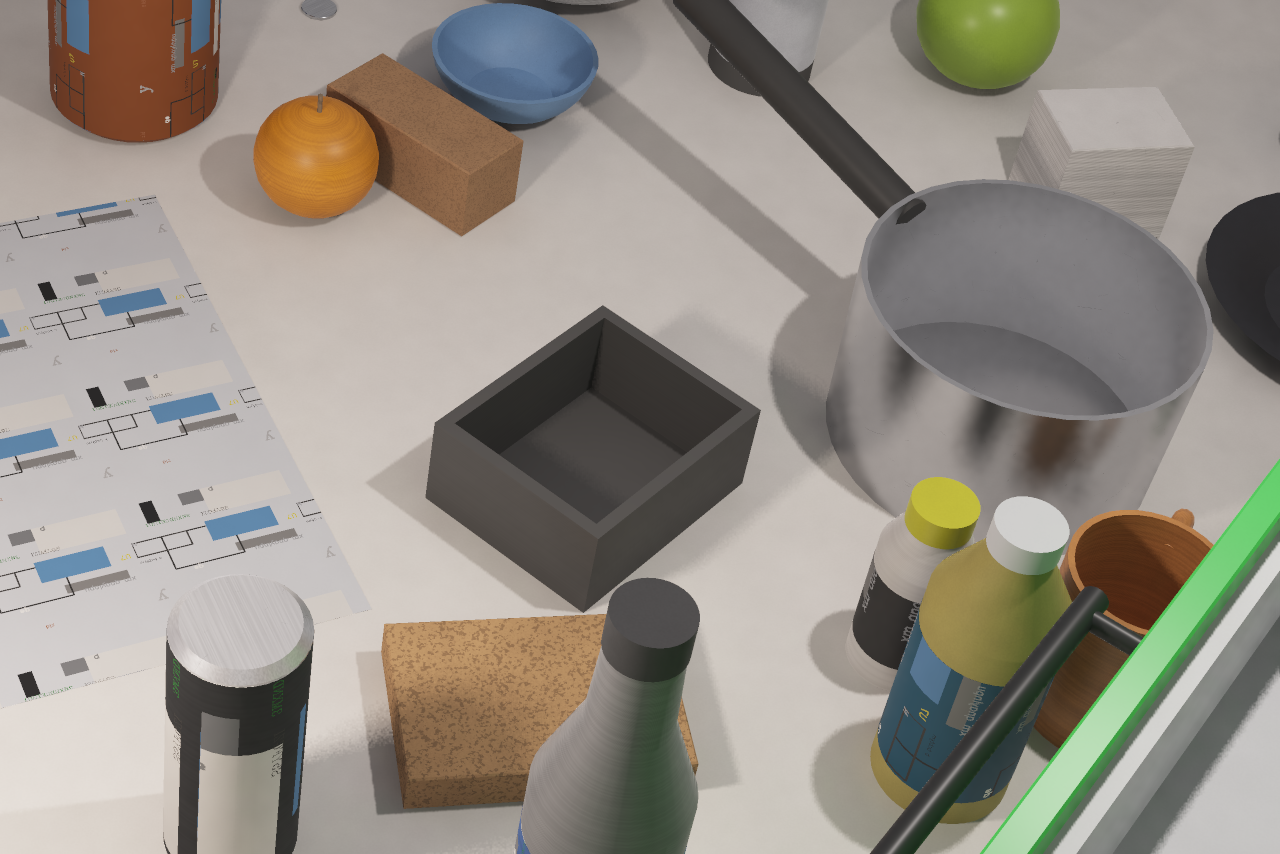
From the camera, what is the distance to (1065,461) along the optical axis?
1.098 meters

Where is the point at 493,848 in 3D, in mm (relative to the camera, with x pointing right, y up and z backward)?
(-60, -172, -982)

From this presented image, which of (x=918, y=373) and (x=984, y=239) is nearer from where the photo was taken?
(x=918, y=373)

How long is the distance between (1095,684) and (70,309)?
519 millimetres

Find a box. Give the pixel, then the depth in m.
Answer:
[433, 144], 1.234 m

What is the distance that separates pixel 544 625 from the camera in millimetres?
1044

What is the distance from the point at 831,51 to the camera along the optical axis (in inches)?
55.94

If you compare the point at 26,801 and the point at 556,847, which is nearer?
the point at 556,847

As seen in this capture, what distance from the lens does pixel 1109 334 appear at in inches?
48.23

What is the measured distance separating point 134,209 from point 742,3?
1.174 ft

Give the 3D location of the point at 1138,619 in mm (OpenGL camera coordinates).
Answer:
(227, -87, -1095)

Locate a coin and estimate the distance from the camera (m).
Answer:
[319,9], 1.371 m

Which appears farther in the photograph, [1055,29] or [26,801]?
[1055,29]

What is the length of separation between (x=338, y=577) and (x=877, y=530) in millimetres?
258

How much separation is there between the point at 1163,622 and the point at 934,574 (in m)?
0.208

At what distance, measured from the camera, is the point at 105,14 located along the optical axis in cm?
120.3

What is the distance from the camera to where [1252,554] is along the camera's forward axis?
80.3 centimetres

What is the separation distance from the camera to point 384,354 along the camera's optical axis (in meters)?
1.180

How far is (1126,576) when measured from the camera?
108.0 cm
